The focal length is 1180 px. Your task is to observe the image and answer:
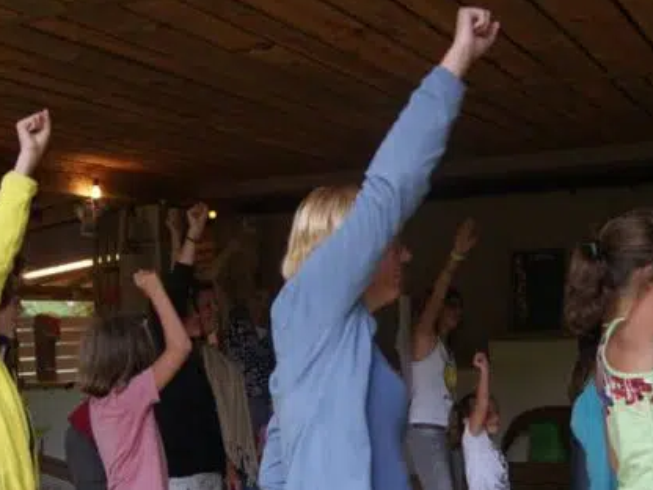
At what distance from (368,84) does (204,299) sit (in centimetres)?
132

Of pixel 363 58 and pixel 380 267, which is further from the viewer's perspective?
pixel 363 58

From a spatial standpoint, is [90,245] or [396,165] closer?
[396,165]

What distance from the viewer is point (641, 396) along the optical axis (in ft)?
7.66

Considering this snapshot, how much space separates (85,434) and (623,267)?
3.09m

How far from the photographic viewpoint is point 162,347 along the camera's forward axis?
5153 mm

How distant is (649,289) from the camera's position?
242cm

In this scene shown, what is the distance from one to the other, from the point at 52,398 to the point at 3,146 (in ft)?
13.4

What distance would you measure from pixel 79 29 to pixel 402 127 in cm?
297

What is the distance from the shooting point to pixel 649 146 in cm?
769

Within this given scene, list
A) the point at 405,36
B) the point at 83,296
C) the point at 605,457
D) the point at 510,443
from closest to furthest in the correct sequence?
1. the point at 605,457
2. the point at 405,36
3. the point at 510,443
4. the point at 83,296

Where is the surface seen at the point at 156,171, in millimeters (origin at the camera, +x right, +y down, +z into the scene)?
(-1195, -508, 8371)

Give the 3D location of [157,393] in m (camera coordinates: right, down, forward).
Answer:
(-0.51, 0.45, 3.58)

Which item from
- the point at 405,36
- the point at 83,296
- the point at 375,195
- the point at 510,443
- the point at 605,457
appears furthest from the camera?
the point at 83,296

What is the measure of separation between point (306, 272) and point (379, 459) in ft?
0.98

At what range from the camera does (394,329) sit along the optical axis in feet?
33.8

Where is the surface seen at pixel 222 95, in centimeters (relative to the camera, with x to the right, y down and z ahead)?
(-50, -71, 569)

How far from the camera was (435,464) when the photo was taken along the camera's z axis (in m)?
5.76

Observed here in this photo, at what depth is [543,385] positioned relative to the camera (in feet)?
31.2

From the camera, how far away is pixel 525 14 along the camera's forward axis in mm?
4395

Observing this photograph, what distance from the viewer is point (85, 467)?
5636 mm

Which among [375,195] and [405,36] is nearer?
[375,195]

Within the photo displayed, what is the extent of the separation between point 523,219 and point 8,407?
7965 mm
